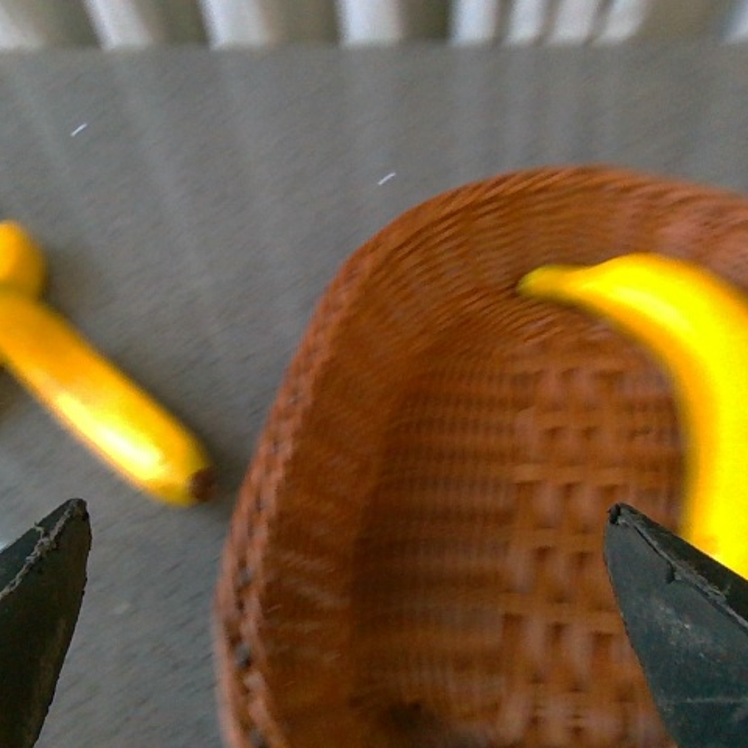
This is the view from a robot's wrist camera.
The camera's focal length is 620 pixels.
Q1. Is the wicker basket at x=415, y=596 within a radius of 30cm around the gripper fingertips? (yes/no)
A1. Yes.

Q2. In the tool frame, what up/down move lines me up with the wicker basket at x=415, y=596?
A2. Down: 13.9cm.

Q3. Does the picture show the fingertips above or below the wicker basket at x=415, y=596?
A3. Above.

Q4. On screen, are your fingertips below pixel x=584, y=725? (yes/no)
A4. No.

